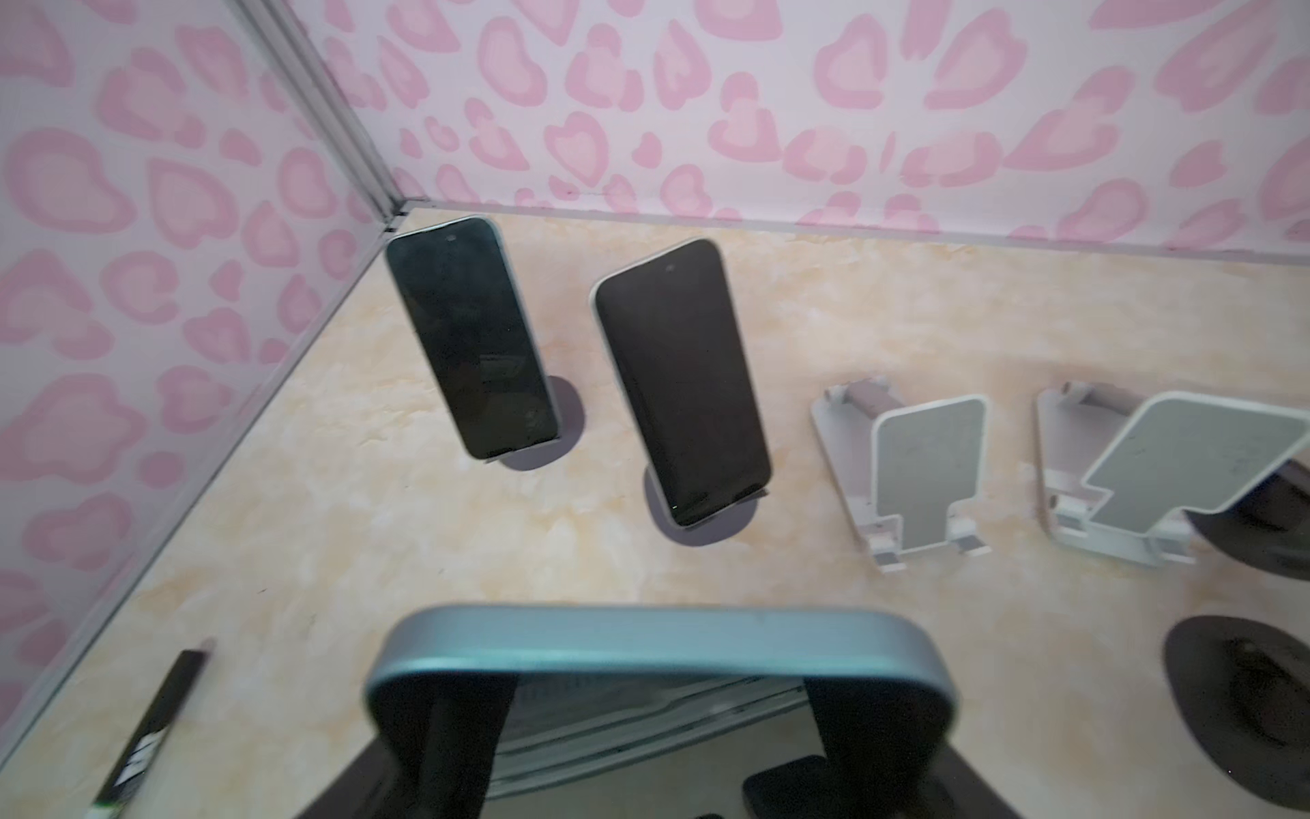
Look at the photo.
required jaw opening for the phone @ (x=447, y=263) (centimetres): 6.9
